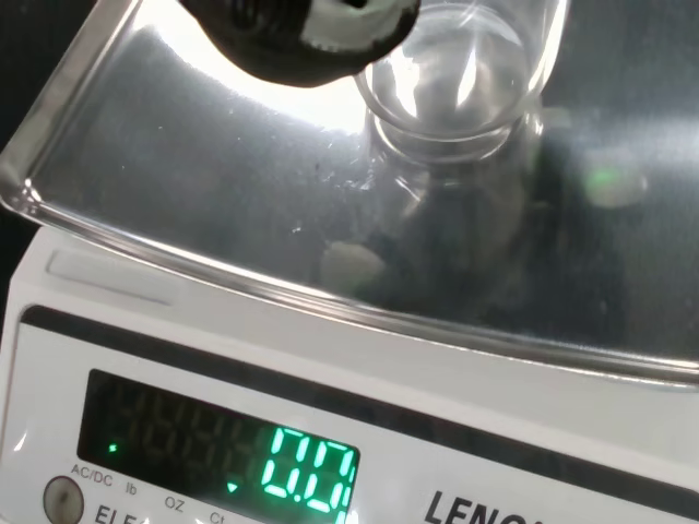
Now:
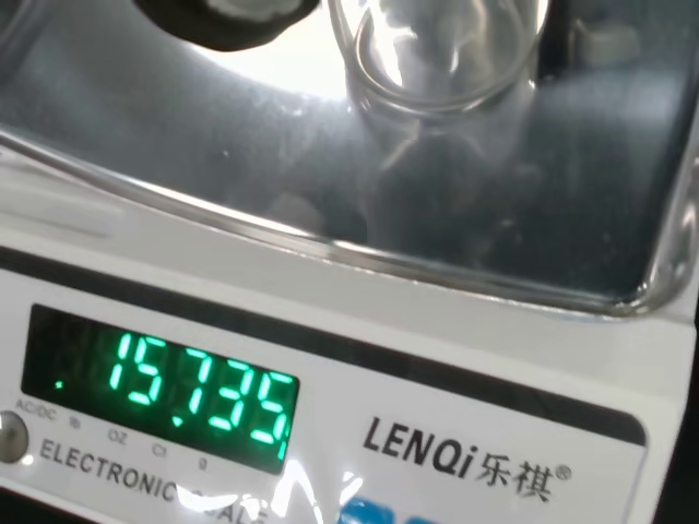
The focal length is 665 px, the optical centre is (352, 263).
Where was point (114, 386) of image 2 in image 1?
[168, 452]
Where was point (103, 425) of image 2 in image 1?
[160, 492]
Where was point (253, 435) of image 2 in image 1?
[310, 503]
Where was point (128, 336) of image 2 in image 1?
[183, 402]
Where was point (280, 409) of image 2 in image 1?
[336, 478]
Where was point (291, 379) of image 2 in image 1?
[349, 448]
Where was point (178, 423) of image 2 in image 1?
[232, 488]
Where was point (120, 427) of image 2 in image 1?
[177, 494]
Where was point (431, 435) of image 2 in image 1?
[495, 510]
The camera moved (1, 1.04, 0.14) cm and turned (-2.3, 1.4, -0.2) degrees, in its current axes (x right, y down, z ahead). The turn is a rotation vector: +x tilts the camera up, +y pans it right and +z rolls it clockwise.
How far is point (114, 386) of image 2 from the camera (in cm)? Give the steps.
Same point in image 1: (168, 452)
Lens distortion: small
Corrected for the turn = (168, 452) rotated by (2.3, -1.4, 0.2) degrees = (152, 424)
Shift in x = 152 - 114 = 38 px
Pixels from centre = 152 - 352 = -200 px
Depth = (focal length × move right - pixels from centre × move ahead) / shift = (665 × 1 - (-200) × 0.14) / 38 = (665 - (-28)) / 38 = 693 / 38 = 18.2 cm
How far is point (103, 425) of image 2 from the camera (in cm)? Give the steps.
Same point in image 1: (160, 492)
Lens distortion: small
Corrected for the turn = (160, 492) rotated by (2.3, -1.4, 0.2) degrees = (144, 463)
Shift in x = 144 - 103 = 41 px
Pixels from centre = 144 - 352 = -208 px
Depth = (focal length × move right - pixels from centre × move ahead) / shift = (665 × 1 - (-208) × 0.14) / 41 = (665 - (-29.12)) / 41 = 694.12 / 41 = 16.9 cm
